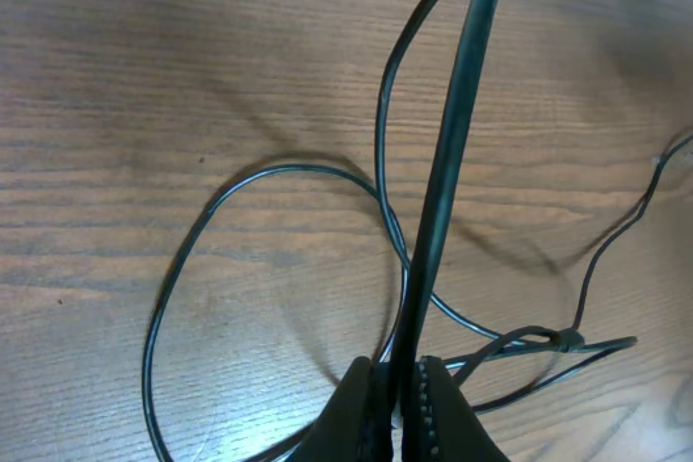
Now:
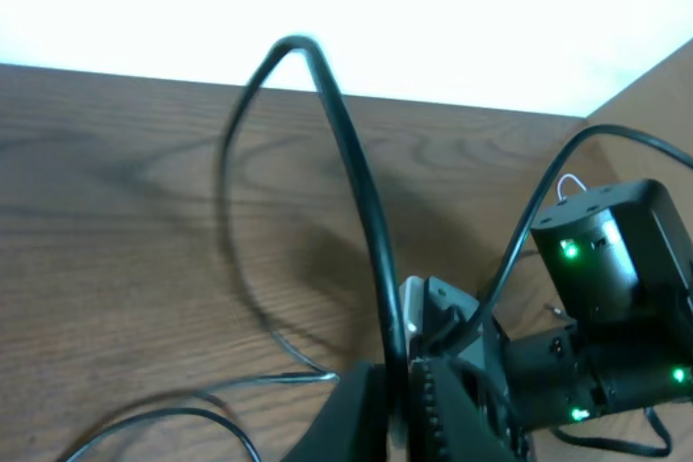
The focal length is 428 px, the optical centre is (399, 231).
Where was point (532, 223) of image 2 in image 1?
moved
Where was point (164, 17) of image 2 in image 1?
out of view
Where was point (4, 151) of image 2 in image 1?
out of view
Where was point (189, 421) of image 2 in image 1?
[337, 186]
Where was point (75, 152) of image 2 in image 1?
out of view
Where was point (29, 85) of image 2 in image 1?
out of view
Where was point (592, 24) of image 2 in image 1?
out of view
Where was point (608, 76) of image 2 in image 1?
out of view
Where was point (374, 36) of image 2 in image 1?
out of view
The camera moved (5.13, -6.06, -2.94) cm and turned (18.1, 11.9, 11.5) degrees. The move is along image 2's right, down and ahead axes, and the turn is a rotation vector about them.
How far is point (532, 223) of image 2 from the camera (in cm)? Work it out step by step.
In image 1: it moved, so can't triangulate
Depth ≈ 23.0 cm
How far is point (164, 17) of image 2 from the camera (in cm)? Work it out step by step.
In image 1: out of view, so can't triangulate
Depth ≈ 35.3 cm
